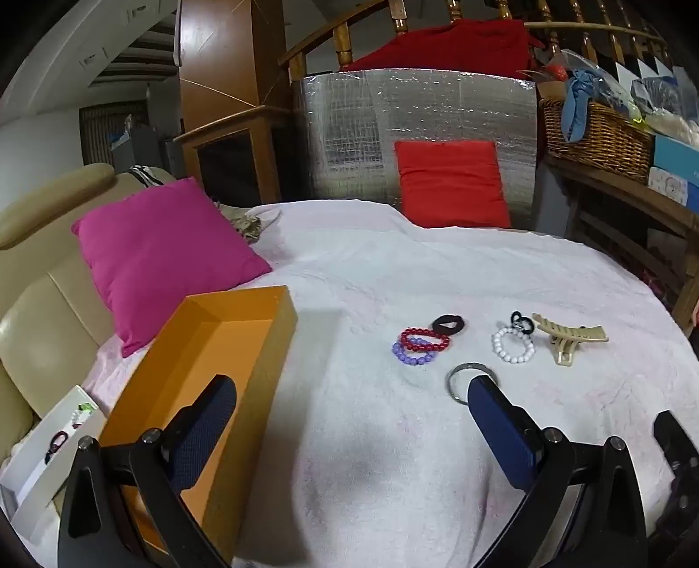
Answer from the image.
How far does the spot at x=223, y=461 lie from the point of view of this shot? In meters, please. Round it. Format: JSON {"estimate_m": 0.18}
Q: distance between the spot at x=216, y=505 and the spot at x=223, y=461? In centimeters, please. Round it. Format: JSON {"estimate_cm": 4}
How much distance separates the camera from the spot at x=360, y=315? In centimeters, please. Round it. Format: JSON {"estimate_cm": 47}
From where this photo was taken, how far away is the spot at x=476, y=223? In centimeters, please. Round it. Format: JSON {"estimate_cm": 89}
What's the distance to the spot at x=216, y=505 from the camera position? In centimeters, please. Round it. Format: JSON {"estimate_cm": 15}
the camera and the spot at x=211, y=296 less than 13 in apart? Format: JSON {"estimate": false}
